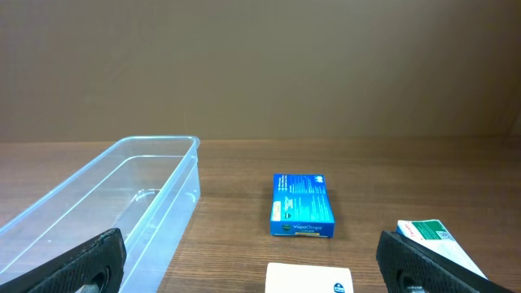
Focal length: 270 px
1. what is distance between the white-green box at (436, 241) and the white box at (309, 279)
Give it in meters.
around 0.168 m
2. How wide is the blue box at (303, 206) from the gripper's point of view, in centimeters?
around 8.0 cm
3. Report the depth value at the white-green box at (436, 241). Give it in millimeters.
around 301 mm
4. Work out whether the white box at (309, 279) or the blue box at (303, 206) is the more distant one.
the blue box
